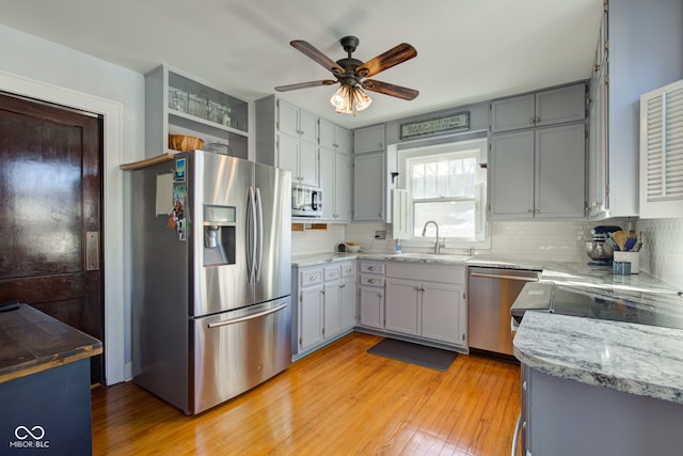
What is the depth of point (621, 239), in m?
2.461
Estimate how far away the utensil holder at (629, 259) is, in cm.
233.2
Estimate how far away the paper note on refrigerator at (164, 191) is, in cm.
234.8
